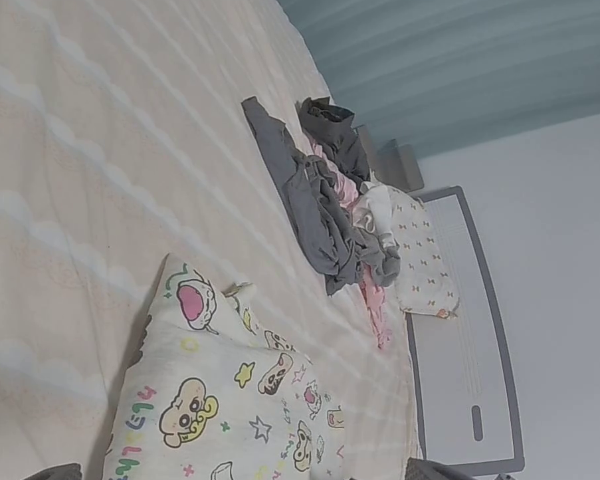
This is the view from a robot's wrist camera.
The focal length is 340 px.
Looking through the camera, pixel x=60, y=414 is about 0.140 meters away.
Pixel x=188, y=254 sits 0.290 meters from the camera.
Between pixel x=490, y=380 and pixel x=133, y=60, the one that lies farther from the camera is pixel x=490, y=380.
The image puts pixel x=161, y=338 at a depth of 0.205 meters.
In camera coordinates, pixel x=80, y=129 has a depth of 0.216 meters.
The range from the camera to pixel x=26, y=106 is 0.177 meters.
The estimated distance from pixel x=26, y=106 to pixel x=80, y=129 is 0.043 meters.
